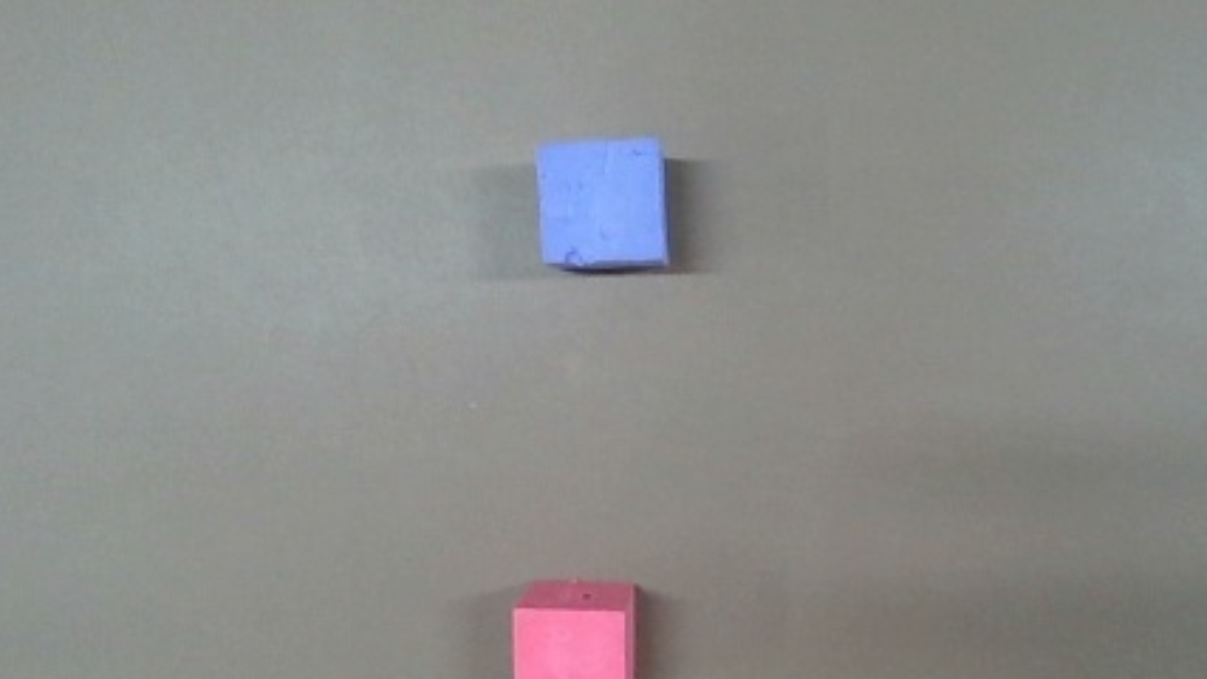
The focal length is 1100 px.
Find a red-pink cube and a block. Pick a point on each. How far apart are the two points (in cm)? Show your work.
Red-pink cube: pixel (572, 623), depth ≈ 57.8 cm
Block: pixel (603, 219), depth ≈ 54.9 cm
Gap across the image ≈ 20.6 cm
Depth gap = 57.8 − 54.9 = 2.9 cm
Total distance = √(gap across the image² + depth gap²) = √(20.6² + 2.9²) = 20.8 cm
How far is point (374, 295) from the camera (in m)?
0.612
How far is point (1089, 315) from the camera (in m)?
0.602
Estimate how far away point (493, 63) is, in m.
0.591
